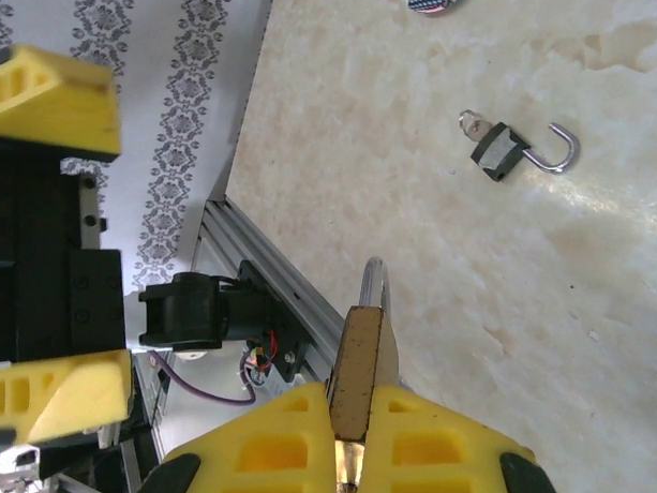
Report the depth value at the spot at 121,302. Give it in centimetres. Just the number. 21.0
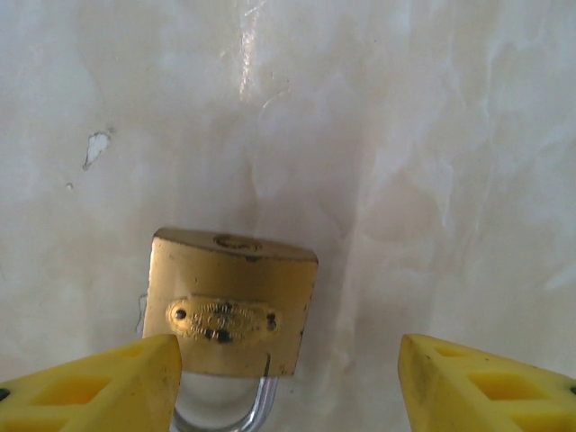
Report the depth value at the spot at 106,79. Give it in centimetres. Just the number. 9.9
